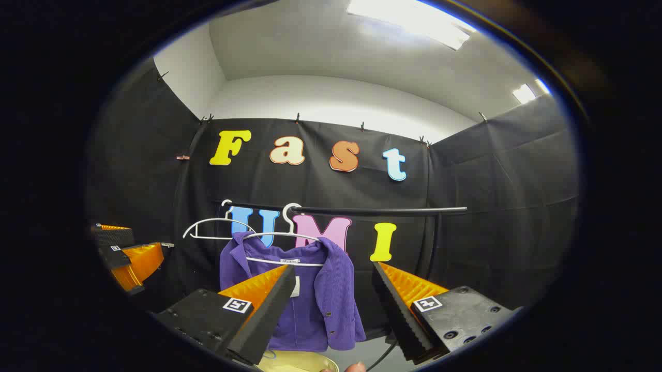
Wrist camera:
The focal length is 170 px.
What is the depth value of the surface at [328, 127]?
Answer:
It's roughly 45.9in from the lens.
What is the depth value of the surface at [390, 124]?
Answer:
It's roughly 59.4in from the lens.
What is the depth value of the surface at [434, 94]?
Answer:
It's roughly 67.8in from the lens.
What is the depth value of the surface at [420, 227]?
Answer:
It's roughly 42.5in from the lens.
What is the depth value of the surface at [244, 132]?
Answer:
It's roughly 40.9in from the lens.
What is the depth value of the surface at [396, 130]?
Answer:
It's roughly 54.2in from the lens.
